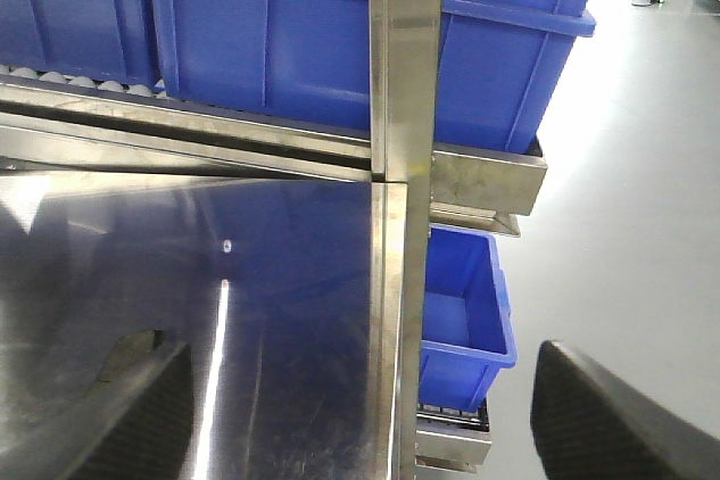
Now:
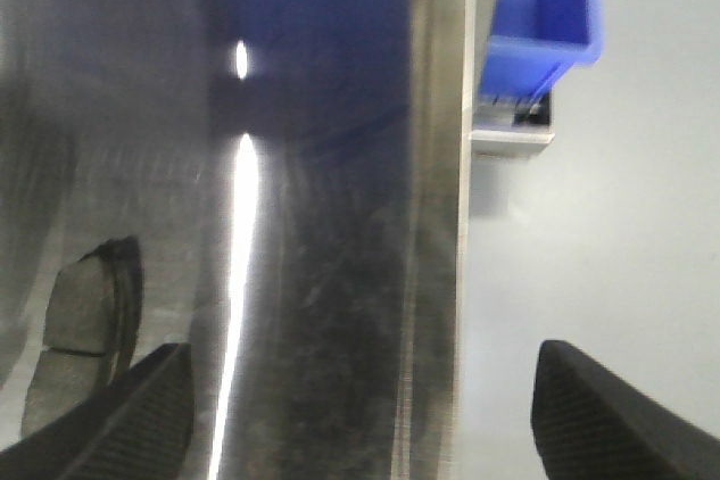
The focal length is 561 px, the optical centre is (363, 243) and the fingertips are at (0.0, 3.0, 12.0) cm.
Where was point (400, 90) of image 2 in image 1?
[361, 262]
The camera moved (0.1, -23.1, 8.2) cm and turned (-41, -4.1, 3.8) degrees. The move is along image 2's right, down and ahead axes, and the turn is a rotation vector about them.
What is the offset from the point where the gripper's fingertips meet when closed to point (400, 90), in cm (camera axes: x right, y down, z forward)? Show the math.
Same point in image 1: (361, 262)
Lens distortion: small
With the camera's turn undone = (361, 262) rotated by (41, 4.1, -3.8) degrees = (393, -214)
Parallax in y = -214 − 90 = -304 px
Pixels from centre = -214 − 243 = -457 px
Depth = (focal length × move down − pixels from centre × move ahead) ÷ parallax = (561 × (-23.1) − (-457) × 8.2) ÷ (-304) = (-12959.1 − (-3747.4)) ÷ (-304) = -9211.7 ÷ (-304) = 30.3 cm
Right of the camera = (x − centre x) × depth ÷ focal length = (400 − 363) × 30.3 ÷ 561 = 2.0 cm
Down from the camera = (y − centre y) × depth ÷ focal length = (90 − 243) × 30.3 ÷ 561 = -8.3 cm
Offset = (right, down, depth) − fingertips = (2.0, -8.3, 30.3) − (0.0, 3.0, 12.0) = (2.0, -11.3, 18.3) cm
Is that point where the fingertips would close? no
